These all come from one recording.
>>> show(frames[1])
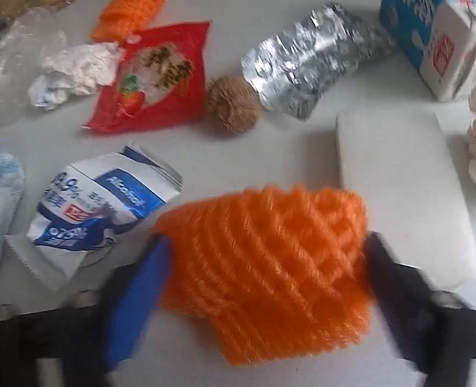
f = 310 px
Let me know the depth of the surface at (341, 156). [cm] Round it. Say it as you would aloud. Fifteen centimetres
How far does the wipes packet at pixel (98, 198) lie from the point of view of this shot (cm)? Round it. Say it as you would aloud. Fourteen centimetres
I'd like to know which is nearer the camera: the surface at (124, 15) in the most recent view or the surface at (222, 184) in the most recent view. The surface at (222, 184) in the most recent view
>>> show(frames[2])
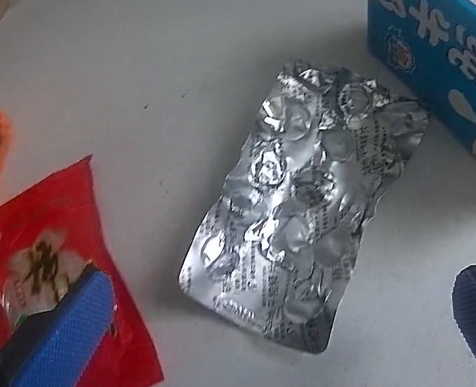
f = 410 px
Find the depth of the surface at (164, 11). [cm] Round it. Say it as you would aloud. Twenty-four centimetres
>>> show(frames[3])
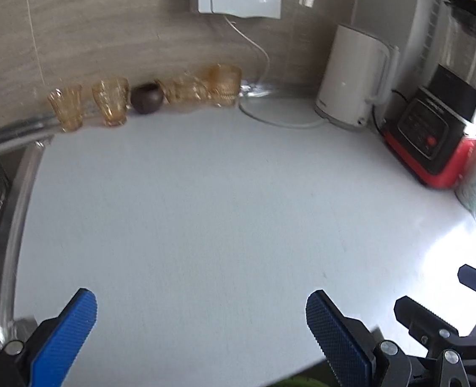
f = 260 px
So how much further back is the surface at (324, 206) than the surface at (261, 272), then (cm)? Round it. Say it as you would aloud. Ten centimetres
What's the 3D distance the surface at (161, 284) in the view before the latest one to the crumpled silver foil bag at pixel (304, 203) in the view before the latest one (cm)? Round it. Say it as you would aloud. Seven centimetres
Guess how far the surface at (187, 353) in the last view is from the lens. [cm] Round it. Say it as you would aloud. Twenty-one centimetres
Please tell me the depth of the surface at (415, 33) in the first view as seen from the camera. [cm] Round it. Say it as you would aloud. Seventeen centimetres
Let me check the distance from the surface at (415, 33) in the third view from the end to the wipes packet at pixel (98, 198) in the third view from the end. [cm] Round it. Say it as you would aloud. Twenty-two centimetres
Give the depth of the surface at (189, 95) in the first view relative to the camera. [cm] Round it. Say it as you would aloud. Twenty centimetres
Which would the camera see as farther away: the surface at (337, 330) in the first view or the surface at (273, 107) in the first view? The surface at (273, 107) in the first view
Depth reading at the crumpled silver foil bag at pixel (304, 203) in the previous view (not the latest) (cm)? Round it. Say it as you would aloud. Seventeen centimetres
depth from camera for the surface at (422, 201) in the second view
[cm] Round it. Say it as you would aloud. Fifteen centimetres
